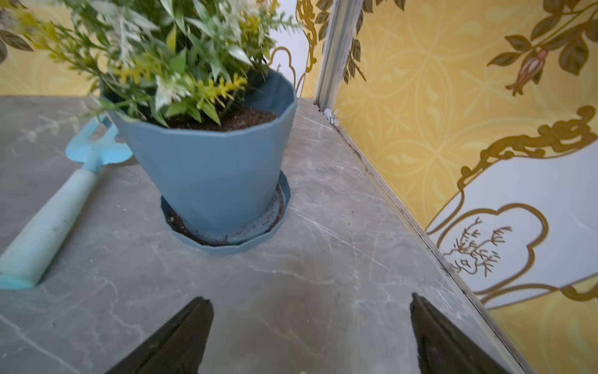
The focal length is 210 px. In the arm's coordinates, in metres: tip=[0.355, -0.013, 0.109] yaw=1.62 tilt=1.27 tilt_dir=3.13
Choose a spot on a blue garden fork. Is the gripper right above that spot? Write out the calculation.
Blue garden fork: at (96, 153)
Where the gripper would land: (283, 357)
Gap right in the picture: about -0.222 m
Gap up in the picture: about 0.155 m
Picture right, in the arm's axes = (cos(yaw), sin(yaw)) = (cos(1.62), sin(1.62)) = (-0.049, 0.999)
Picture up, in the arm's axes = (-sin(yaw), cos(yaw)) = (-0.999, -0.049)
Move = gap right * picture right + gap up * picture up = -0.222 * (-0.049, 0.999) + 0.155 * (-0.999, -0.049) = (-0.144, -0.229) m
Target = tip + move = (0.355, -0.013) + (-0.144, -0.229) = (0.211, -0.242) m
Length of the move = sqrt((-0.144)^2 + (-0.229)^2) = 0.271 m
Lined up (within 0.02 m)? 0.271 >= 0.02, so no
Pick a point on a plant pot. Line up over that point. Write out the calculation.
Plant pot: at (215, 173)
Where the gripper would land: (283, 357)
Gap right in the picture: about -0.066 m
Gap up in the picture: about 0.081 m
Picture right, in the arm's axes = (cos(yaw), sin(yaw)) = (cos(1.62), sin(1.62)) = (-0.049, 0.999)
Picture up, in the arm's axes = (-sin(yaw), cos(yaw)) = (-0.999, -0.049)
Move = gap right * picture right + gap up * picture up = -0.066 * (-0.049, 0.999) + 0.081 * (-0.999, -0.049) = (-0.078, -0.070) m
Target = tip + move = (0.355, -0.013) + (-0.078, -0.070) = (0.277, -0.083) m
Length of the move = sqrt((-0.078)^2 + (-0.070)^2) = 0.105 m
Lined up already (within 0.02 m)? 0.105 >= 0.02, so no
